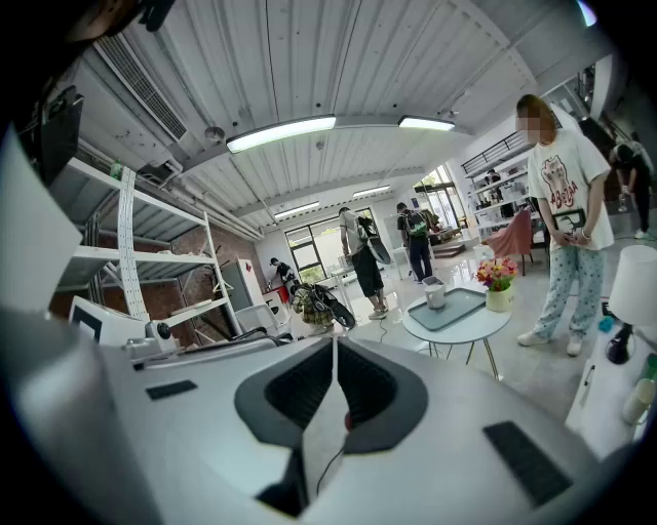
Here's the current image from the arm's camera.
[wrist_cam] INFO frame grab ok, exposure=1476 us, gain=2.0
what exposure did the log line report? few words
1476 us
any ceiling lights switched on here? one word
Yes
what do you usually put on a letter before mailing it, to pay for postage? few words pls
A postage stamp
More than 0.84 ft between the camera and the cup at x=435, y=296?
yes
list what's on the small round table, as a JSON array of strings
["tray", "white cup-like container", "potted flowers"]
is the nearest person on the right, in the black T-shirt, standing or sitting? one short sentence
They're standing, but the T-shirt is white, not black.
